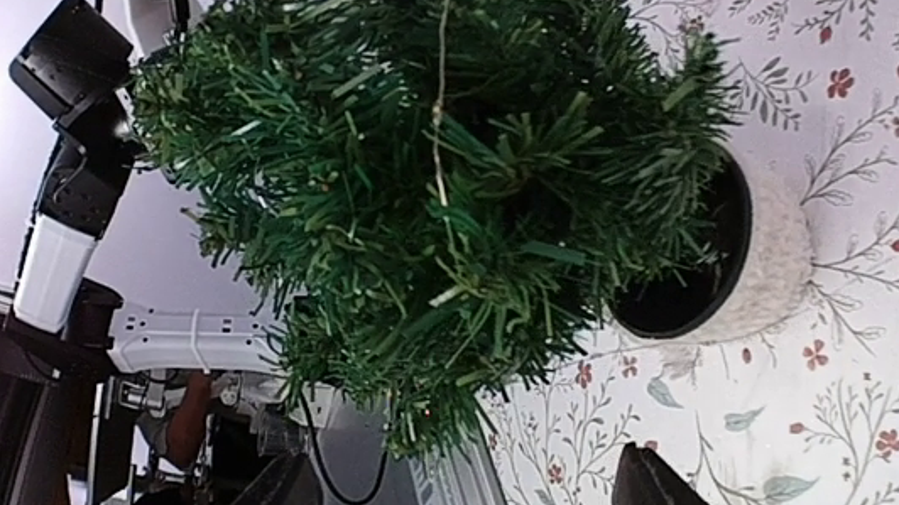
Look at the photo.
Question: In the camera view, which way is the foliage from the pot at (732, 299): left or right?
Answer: Left.

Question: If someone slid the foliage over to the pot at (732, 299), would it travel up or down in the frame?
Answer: Down.

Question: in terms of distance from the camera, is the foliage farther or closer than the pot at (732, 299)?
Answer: Closer.

